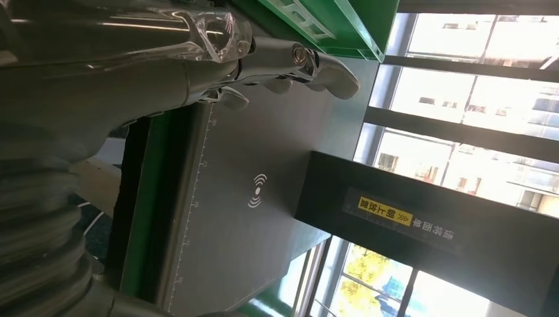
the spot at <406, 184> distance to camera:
49cm.
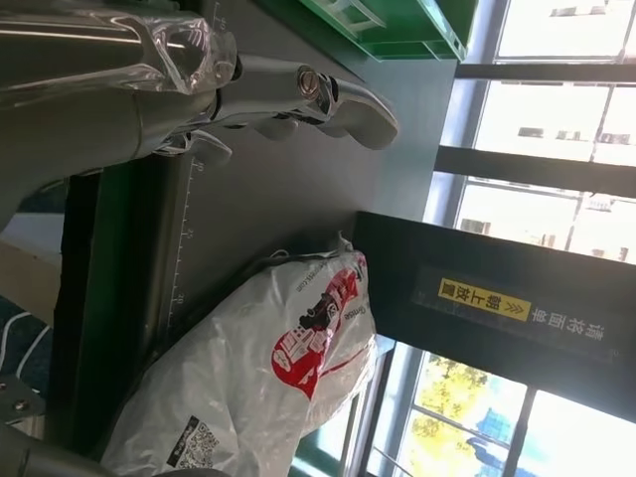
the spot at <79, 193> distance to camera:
26cm.
